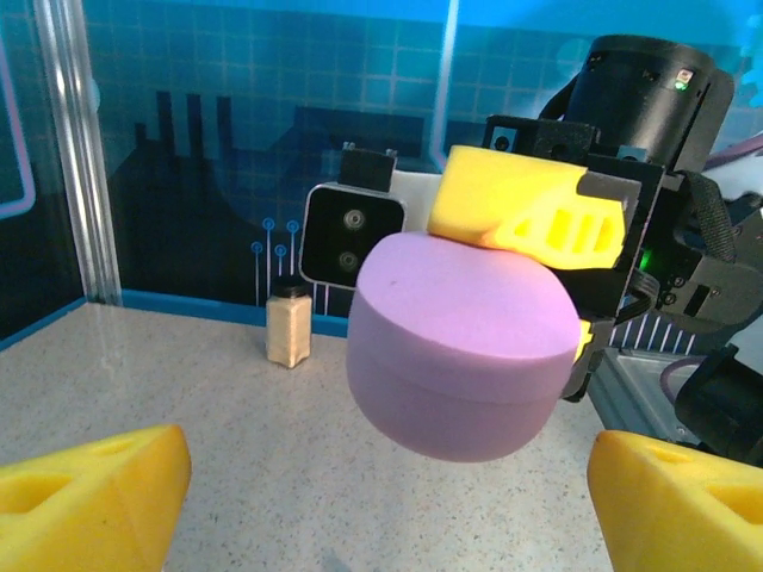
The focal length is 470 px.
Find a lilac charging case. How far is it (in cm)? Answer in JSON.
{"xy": [459, 346], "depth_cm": 7.1}
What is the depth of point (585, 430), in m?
0.496
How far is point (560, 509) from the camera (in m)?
0.394
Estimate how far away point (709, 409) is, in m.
0.344
